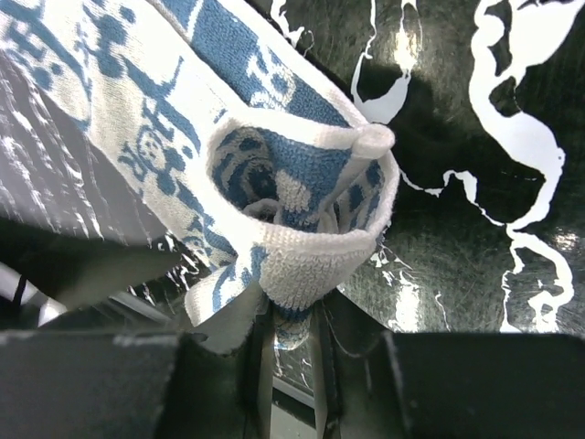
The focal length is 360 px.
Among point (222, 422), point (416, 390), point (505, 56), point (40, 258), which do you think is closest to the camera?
point (416, 390)

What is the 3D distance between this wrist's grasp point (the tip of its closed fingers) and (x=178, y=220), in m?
0.099

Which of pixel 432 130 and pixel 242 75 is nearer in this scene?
pixel 432 130

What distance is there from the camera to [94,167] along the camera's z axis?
27.7cm

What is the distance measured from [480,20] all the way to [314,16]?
52 millimetres

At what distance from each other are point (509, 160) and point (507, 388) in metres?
0.091

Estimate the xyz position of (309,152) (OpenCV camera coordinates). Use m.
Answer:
(0.004, -0.020, 0.099)

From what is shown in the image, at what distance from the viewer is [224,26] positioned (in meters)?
0.133

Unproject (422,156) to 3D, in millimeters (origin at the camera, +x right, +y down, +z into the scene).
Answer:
(42, -22, 118)

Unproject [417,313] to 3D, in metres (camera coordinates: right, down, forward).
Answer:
(0.051, 0.038, 0.151)

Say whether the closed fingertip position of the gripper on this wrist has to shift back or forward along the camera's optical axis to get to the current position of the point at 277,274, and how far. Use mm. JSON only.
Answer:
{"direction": "back", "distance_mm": 50}

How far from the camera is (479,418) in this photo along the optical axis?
0.096ft

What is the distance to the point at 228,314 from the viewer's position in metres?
0.091

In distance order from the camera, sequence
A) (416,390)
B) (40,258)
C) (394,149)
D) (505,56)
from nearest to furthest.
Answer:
1. (416,390)
2. (505,56)
3. (394,149)
4. (40,258)

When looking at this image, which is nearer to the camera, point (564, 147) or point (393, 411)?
point (393, 411)

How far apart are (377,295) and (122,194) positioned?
0.206m

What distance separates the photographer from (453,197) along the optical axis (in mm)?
118

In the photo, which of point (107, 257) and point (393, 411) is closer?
point (393, 411)

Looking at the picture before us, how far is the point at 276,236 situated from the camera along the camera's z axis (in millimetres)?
94

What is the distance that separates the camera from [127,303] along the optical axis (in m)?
0.390

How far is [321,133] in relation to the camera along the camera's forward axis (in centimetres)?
9.6

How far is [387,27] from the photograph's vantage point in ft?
0.349

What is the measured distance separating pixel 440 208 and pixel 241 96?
8.9 centimetres

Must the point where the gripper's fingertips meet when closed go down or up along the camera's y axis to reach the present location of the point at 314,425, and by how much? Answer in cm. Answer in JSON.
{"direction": "down", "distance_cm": 12.7}

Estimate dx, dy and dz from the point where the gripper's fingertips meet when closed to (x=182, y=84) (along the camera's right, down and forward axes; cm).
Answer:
(-5.0, -8.2, 1.2)

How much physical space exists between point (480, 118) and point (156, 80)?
14.3 centimetres

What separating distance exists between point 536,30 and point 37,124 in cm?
35.9
